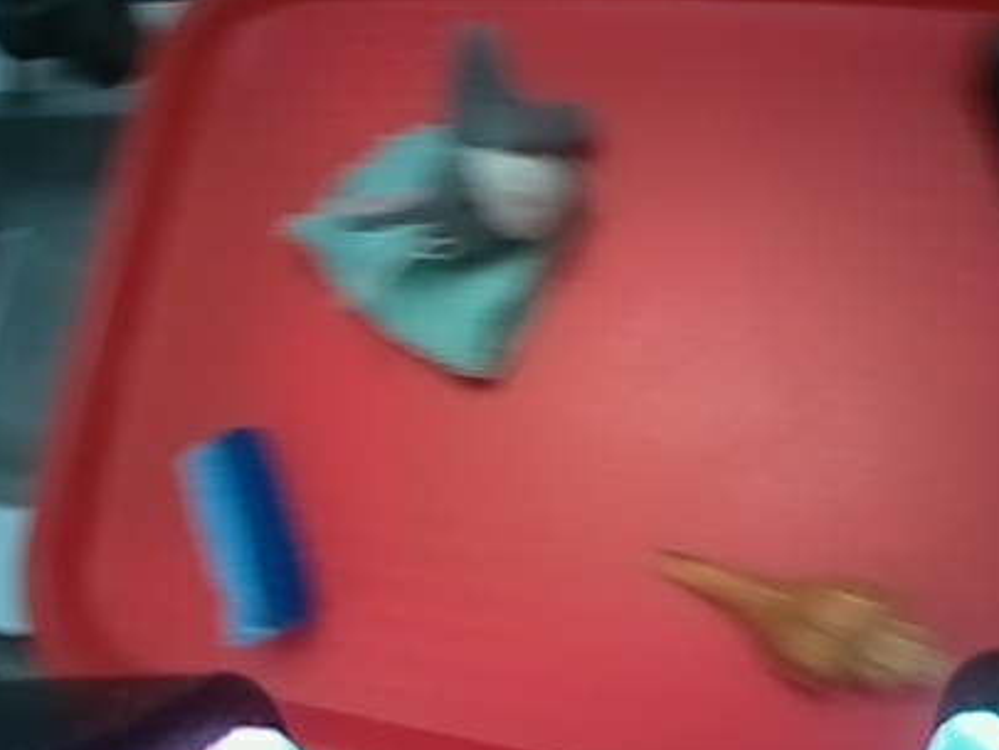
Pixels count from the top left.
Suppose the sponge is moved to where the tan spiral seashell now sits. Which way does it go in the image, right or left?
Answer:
Right
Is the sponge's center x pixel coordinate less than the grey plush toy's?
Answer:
Yes
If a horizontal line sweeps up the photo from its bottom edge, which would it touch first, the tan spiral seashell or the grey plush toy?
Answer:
The tan spiral seashell
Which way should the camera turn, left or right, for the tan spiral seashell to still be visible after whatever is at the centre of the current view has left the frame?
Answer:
Right
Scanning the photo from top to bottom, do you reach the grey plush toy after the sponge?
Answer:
No
